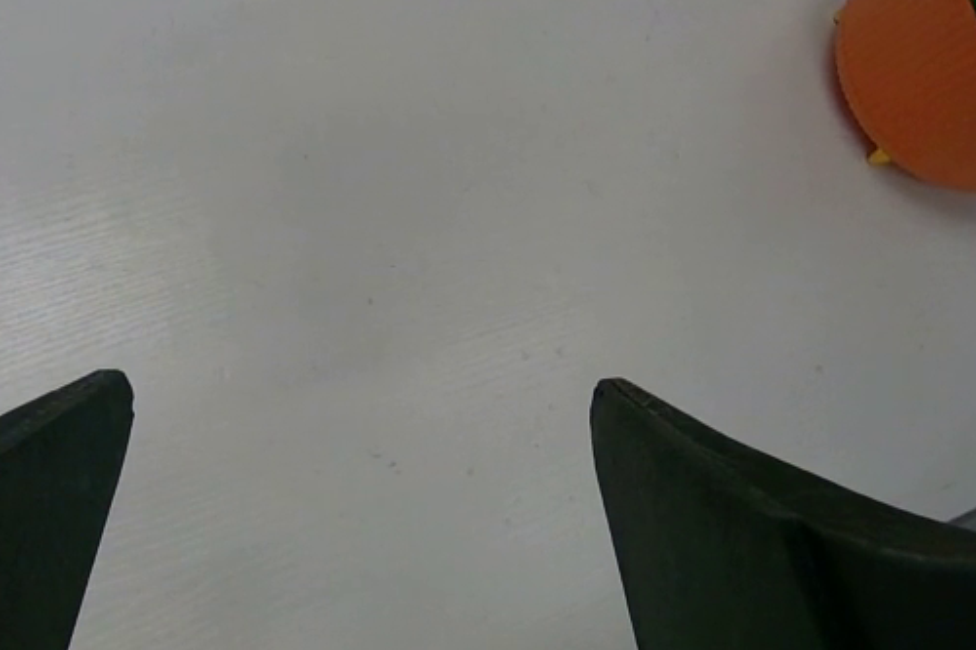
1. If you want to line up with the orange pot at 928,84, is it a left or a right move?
right
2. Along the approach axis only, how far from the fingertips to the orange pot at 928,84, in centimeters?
23.3 cm
